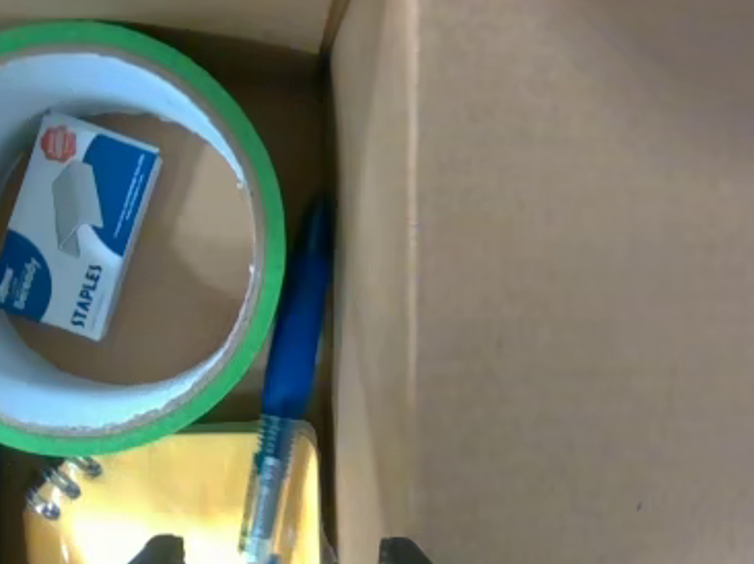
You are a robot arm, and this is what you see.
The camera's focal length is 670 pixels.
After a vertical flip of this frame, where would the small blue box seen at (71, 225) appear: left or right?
left

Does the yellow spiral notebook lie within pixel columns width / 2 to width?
no

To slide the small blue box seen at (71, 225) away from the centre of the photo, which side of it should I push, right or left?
right

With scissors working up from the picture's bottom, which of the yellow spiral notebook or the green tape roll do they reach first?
the yellow spiral notebook

